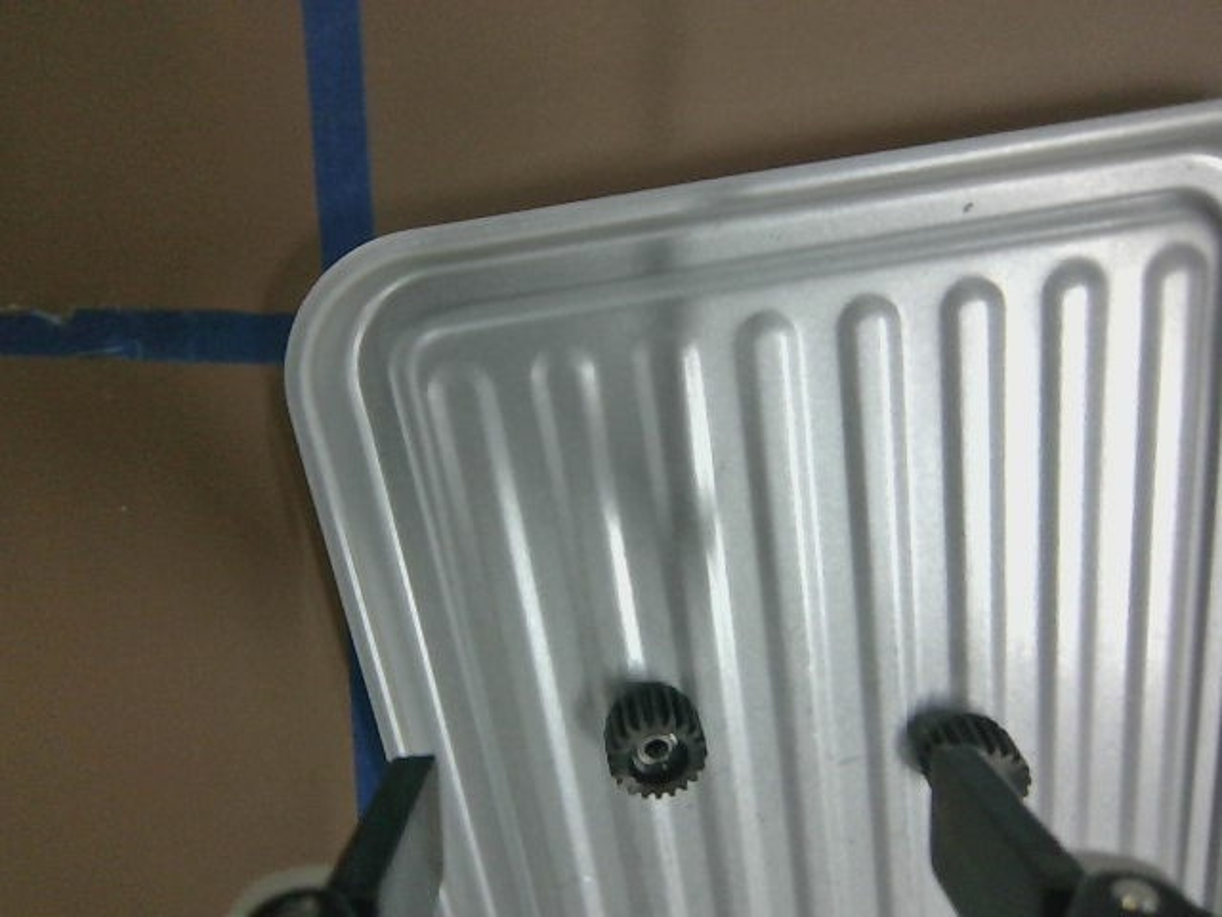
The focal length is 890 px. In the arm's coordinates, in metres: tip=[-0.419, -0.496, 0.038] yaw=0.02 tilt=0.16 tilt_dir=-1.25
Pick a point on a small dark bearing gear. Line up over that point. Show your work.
Small dark bearing gear: pixel (652, 734)
Spot straight below the gripper: (663, 692)
Error right in the picture ≈ -0.003 m
Error up in the picture ≈ -0.008 m
Picture right, in the arm's axes = (cos(yaw), sin(yaw)) = (cos(0.02), sin(0.02)) = (1.000, 0.020)
Picture up, in the arm's axes = (-sin(yaw), cos(yaw)) = (-0.020, 1.000)
Move = error right * picture right + error up * picture up = -0.003 * (1.000, 0.020) + (-0.008) * (-0.020, 1.000) = (-0.003, -0.008) m
Target = tip + move = (-0.419, -0.496) + (-0.003, -0.008) = (-0.422, -0.504) m
Length of the move = sqrt((-0.003)^2 + (-0.008)^2) = 0.009 m
Lined up to begin with (within 0.02 m)? 0.009 < 0.02, so yes
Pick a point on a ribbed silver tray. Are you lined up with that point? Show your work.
Ribbed silver tray: pixel (833, 447)
Spot straight below the gripper: (663, 692)
Error right in the picture ≈ 0.035 m
Error up in the picture ≈ 0.051 m
Picture right, in the arm's axes = (cos(yaw), sin(yaw)) = (cos(0.02), sin(0.02)) = (1.000, 0.020)
Picture up, in the arm's axes = (-sin(yaw), cos(yaw)) = (-0.020, 1.000)
Move = error right * picture right + error up * picture up = 0.035 * (1.000, 0.020) + 0.051 * (-0.020, 1.000) = (0.034, 0.052) m
Target = tip + move = (-0.419, -0.496) + (0.034, 0.052) = (-0.385, -0.444) m
Length of the move = sqrt(0.034^2 + 0.052^2) = 0.062 m
Lined up (within 0.02 m)? 0.062 >= 0.02, so no
